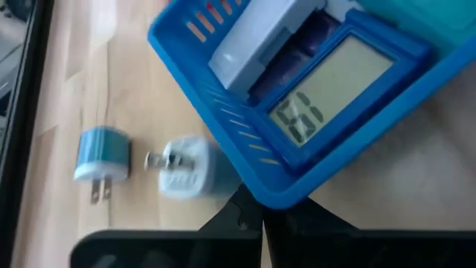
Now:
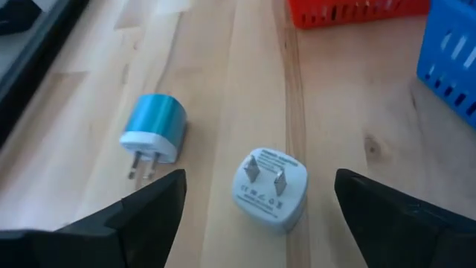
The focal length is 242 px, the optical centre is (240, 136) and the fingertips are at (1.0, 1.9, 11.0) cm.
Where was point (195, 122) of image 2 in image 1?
[136, 137]
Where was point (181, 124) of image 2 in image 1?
[125, 144]
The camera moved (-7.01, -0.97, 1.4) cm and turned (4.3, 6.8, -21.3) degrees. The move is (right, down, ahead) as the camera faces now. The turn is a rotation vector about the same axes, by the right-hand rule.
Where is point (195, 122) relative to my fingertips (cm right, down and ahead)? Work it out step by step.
Same point in image 1: (136, 137)
Lens distortion: small
Corrected for the turn = (136, 137) rotated by (-4.3, -6.8, 21.3) degrees = (105, 110)
Parallax in x = 105 - 195 = -90 px
Pixels from centre = 105 - 240 = -135 px
Depth = (focal length * move right - pixels from centre * move ahead) / parallax = (242 * (-7.01) - (-135) * 1.4) / (-90) = (-1696.42 - (-189)) / (-90) = -1507.42 / (-90) = 16.7 cm
Right of the camera = (x - centre x) * depth / focal length = (195 - 240) * 16.7 / 242 = -3.1 cm
Down from the camera = (y - centre y) * depth / focal length = (122 - 136) * 16.7 / 242 = -1.0 cm
Offset = (right, down, depth) - fingertips = (-3.1, -1.0, 16.7) - (1.0, 1.9, 11.0) = (-4.1, -2.9, 5.7) cm
Between the fingers? no
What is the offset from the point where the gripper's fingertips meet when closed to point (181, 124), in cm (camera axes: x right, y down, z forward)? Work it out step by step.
Same point in image 1: (125, 144)
Lens distortion: small
Corrected for the turn = (125, 144) rotated by (-4.3, -6.8, 21.3) degrees = (90, 112)
Parallax in x = 90 - 181 = -91 px
Pixels from centre = 90 - 240 = -150 px
Depth = (focal length * move right - pixels from centre * move ahead) / parallax = (242 * (-7.01) - (-150) * 1.4) / (-91) = (-1696.42 - (-210)) / (-91) = -1486.42 / (-91) = 16.3 cm
Right of the camera = (x - centre x) * depth / focal length = (181 - 240) * 16.3 / 242 = -4.0 cm
Down from the camera = (y - centre y) * depth / focal length = (124 - 136) * 16.3 / 242 = -0.8 cm
Offset = (right, down, depth) - fingertips = (-4.0, -0.8, 16.3) - (1.0, 1.9, 11.0) = (-5.0, -2.7, 5.3) cm
Between the fingers? no
